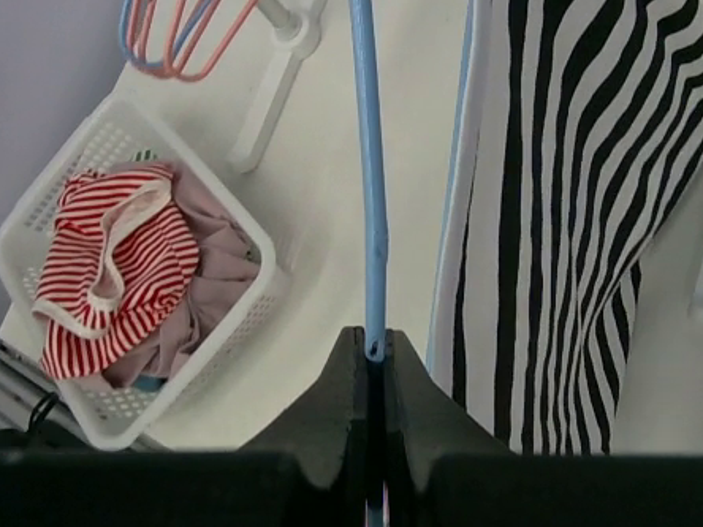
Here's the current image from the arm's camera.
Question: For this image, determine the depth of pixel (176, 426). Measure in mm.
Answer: Somewhere near 697 mm.

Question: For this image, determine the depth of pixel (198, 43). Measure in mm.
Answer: Somewhere near 849 mm.

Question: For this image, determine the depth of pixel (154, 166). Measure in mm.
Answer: Somewhere near 655 mm.

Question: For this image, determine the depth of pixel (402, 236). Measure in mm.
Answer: Somewhere near 633 mm.

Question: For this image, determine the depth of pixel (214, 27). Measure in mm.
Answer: Somewhere near 844 mm.

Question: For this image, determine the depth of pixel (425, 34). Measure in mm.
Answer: Somewhere near 687 mm.

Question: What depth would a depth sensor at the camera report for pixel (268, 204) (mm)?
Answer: 722 mm from the camera.

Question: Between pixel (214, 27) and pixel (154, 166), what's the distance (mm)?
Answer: Looks like 290 mm.

